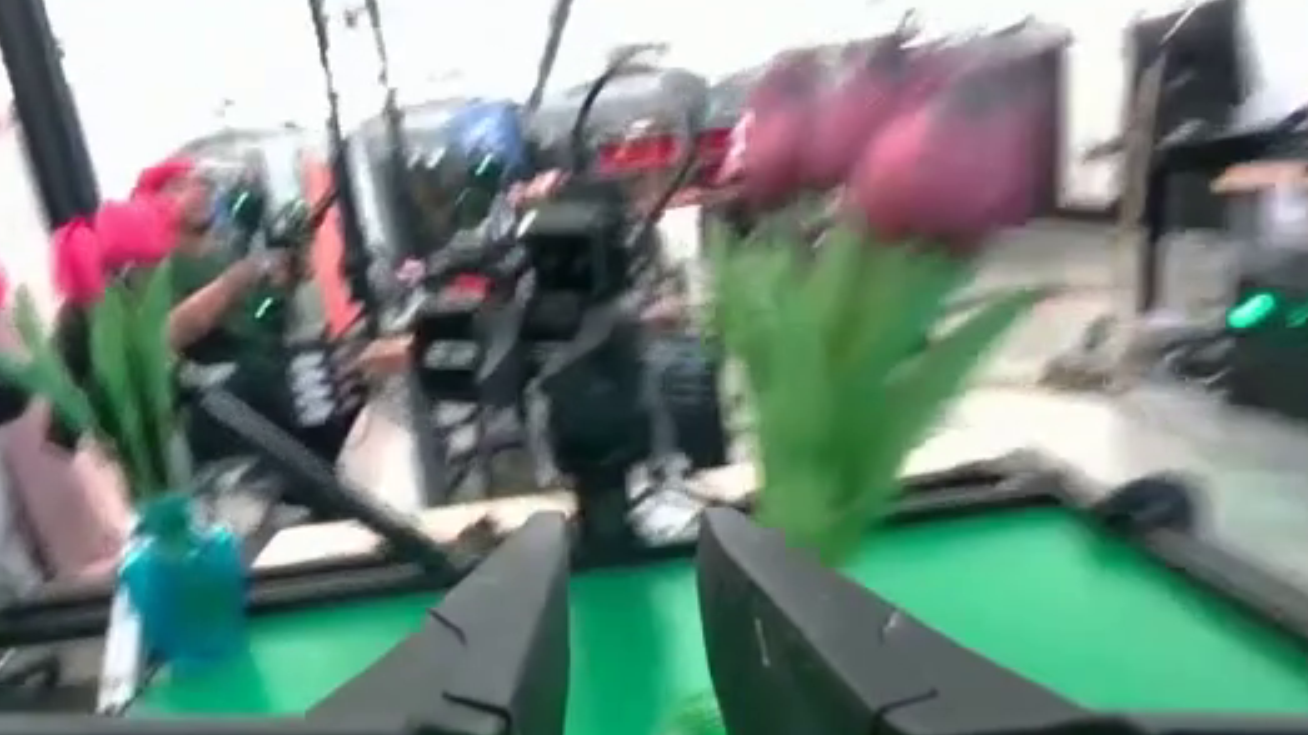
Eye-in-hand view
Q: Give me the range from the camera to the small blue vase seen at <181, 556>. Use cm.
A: 60.1 cm, roughly.
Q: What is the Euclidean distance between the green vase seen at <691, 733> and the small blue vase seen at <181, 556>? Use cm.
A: Estimated: 46.3 cm.
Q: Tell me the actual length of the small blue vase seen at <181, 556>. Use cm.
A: That's around 13.0 cm.
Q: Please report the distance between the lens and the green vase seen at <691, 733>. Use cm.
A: I'd estimate 26.3 cm.
